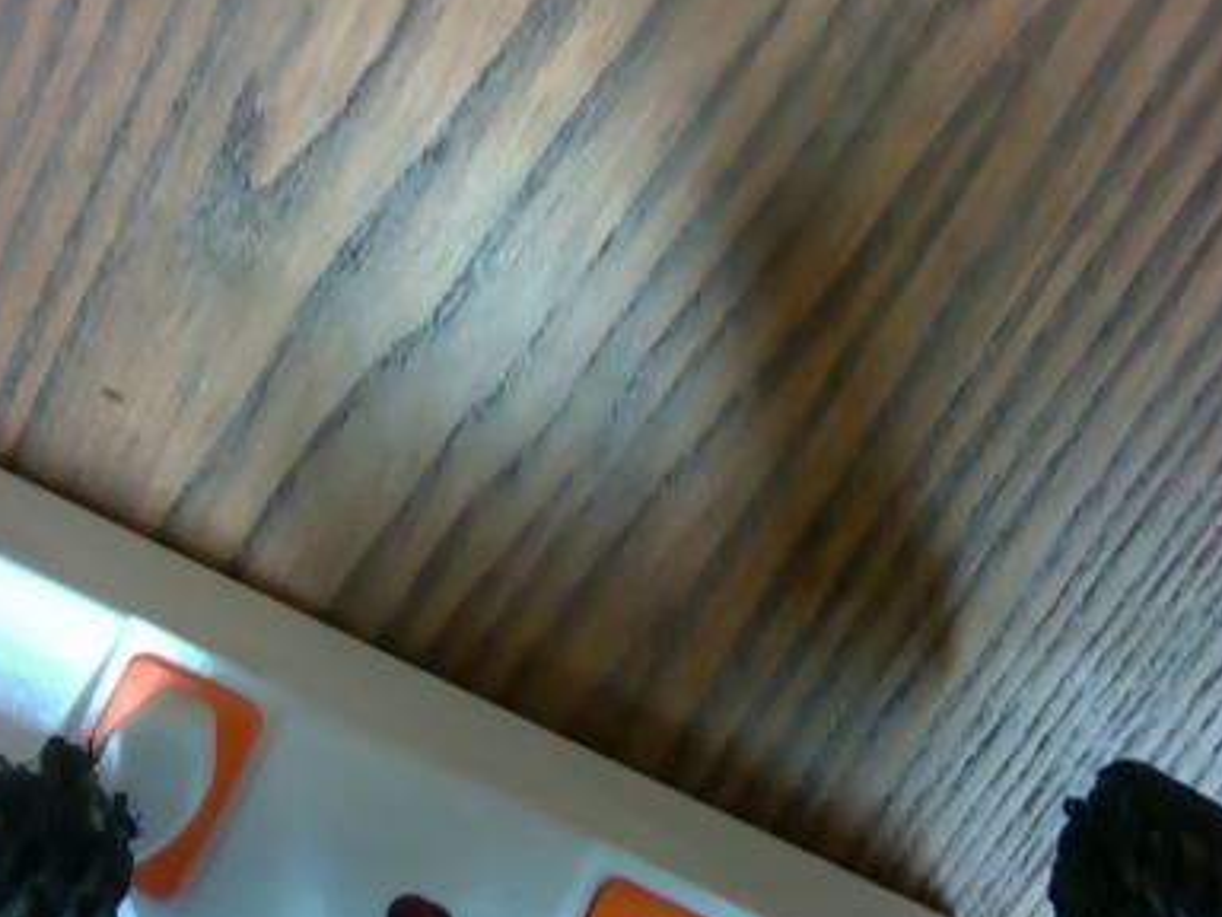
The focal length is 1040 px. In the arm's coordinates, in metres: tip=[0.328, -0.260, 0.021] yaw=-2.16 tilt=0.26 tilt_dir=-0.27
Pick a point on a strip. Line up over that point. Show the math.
Strip: pixel (342, 823)
Spot straight below the gripper: (633, 681)
Error right in the picture ≈ -0.028 m
Error up in the picture ≈ -0.007 m
Picture right, in the arm's axes = (cos(yaw), sin(yaw)) = (cos(-2.16), sin(-2.16)) = (-0.556, -0.831)
Picture up, in the arm's axes = (-sin(yaw), cos(yaw)) = (0.831, -0.556)
Move = error right * picture right + error up * picture up = -0.028 * (-0.556, -0.831) + (-0.007) * (0.831, -0.556) = (0.010, 0.027) m
New position = tip + move = (0.328, -0.260) + (0.010, 0.027) = (0.338, -0.233) m
Length of the move = sqrt(0.010^2 + 0.027^2) = 0.029 m
Lined up to begin with (within 0.02 m)? 0.029 >= 0.02, so no
